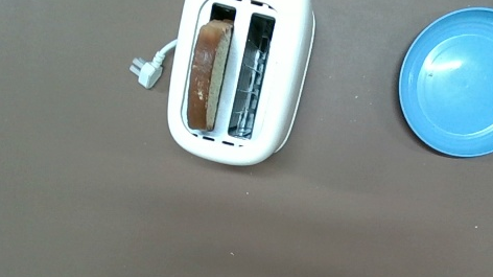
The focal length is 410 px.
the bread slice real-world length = 10 centimetres
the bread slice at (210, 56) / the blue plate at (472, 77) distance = 38 centimetres
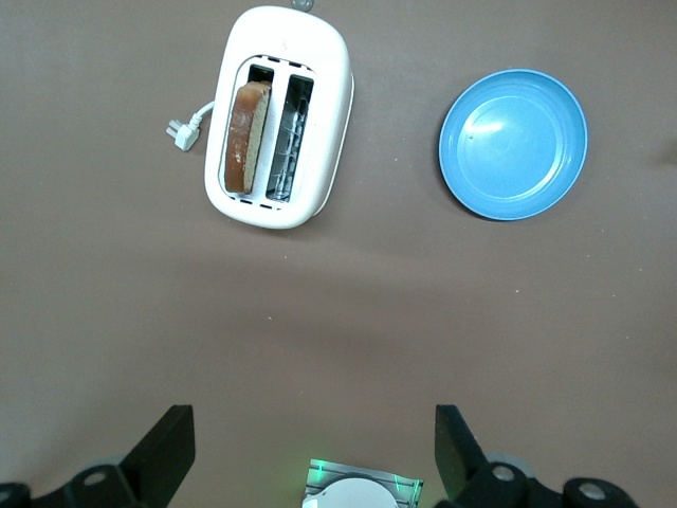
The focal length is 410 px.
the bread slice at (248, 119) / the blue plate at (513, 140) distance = 38 centimetres
